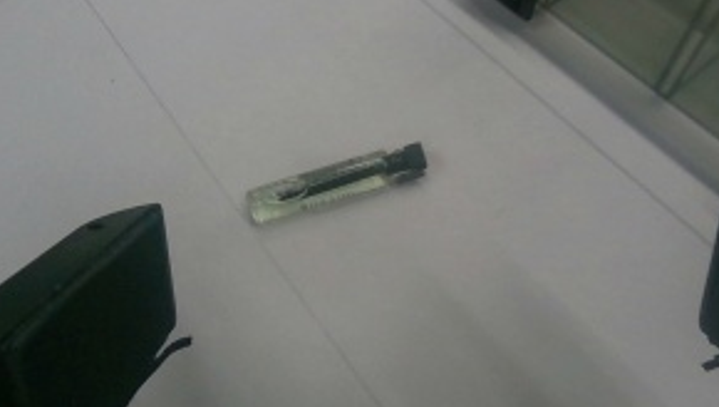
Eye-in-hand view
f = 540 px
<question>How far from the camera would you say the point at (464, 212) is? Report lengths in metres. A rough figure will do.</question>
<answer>0.15 m.</answer>
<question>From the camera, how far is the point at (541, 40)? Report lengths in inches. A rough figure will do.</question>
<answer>7 in.</answer>
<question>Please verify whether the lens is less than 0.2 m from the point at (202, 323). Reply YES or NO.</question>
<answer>YES.</answer>
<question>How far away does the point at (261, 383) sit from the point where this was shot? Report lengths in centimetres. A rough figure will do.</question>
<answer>14 cm.</answer>
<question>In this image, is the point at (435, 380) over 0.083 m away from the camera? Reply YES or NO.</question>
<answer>YES.</answer>
